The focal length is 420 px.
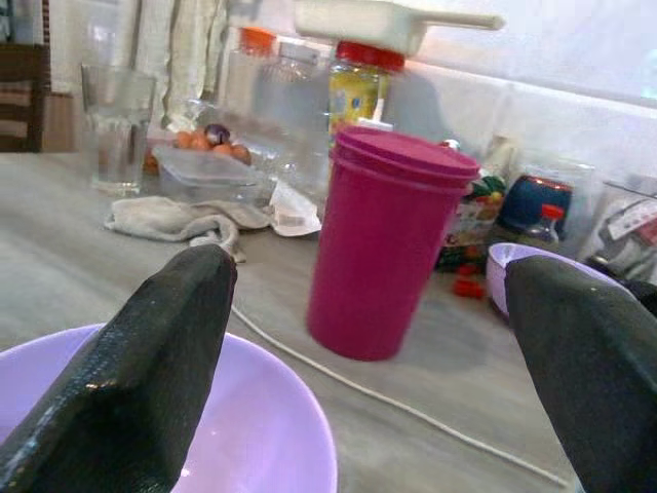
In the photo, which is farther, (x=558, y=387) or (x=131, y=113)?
(x=131, y=113)

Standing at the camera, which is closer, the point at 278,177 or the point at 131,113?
the point at 131,113

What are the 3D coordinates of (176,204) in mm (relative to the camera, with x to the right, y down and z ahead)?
(-177, -43, 484)

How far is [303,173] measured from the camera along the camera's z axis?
71.0 centimetres

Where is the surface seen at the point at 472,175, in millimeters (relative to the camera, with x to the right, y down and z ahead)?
(97, -44, 279)

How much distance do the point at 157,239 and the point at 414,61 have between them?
47.4 cm

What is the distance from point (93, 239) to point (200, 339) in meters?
0.392

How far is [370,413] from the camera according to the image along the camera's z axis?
0.270 m

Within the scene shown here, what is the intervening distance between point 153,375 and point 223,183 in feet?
1.571

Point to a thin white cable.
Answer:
(390, 401)

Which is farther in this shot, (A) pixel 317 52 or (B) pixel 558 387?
(A) pixel 317 52

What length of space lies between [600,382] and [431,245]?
232 mm

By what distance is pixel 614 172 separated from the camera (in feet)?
1.756

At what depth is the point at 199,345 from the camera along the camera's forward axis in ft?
0.245

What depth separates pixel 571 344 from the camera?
7.3 cm

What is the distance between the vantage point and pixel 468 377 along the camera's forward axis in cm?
33.2

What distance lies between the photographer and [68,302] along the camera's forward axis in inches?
12.05

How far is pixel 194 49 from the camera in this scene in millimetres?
829
